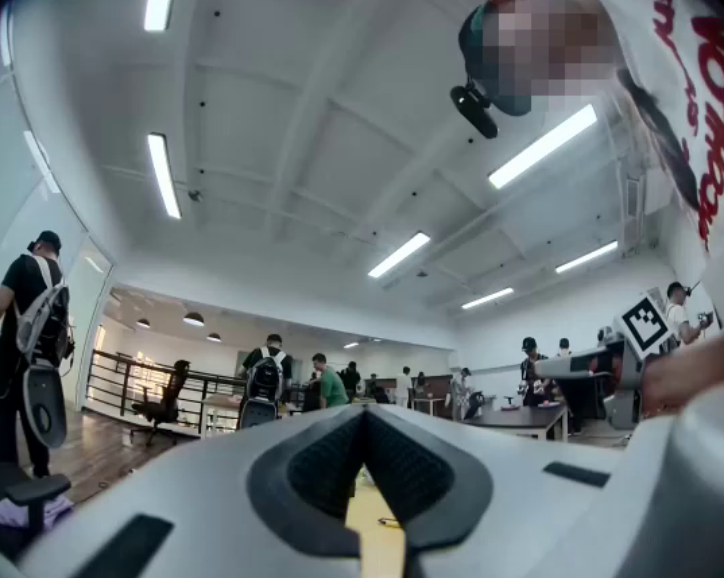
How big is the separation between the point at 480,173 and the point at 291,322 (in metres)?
3.786

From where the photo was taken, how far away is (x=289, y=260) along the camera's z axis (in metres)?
3.931

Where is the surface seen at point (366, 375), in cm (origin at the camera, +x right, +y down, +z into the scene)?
(11.7, 243.9, 542.1)

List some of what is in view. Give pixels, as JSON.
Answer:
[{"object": "table", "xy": [375, 531]}]

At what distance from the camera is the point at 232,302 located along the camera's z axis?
3.076m

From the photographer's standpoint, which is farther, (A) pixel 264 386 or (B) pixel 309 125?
(B) pixel 309 125

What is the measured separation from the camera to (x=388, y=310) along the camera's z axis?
4.770 metres

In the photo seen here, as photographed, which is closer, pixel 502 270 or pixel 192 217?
pixel 192 217

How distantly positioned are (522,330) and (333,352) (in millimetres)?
5117

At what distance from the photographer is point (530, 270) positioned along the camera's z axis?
11.721 ft

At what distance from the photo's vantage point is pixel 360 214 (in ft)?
11.065

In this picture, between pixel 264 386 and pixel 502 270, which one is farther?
pixel 502 270

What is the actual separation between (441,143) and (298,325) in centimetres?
354.3

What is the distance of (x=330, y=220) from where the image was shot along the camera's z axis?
3473 mm

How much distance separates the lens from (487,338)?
4.924 meters

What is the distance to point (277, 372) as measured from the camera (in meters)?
1.849

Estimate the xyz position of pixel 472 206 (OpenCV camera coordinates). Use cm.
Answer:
(173.4, -132.6, 291.4)

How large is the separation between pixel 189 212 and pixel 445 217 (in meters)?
4.349
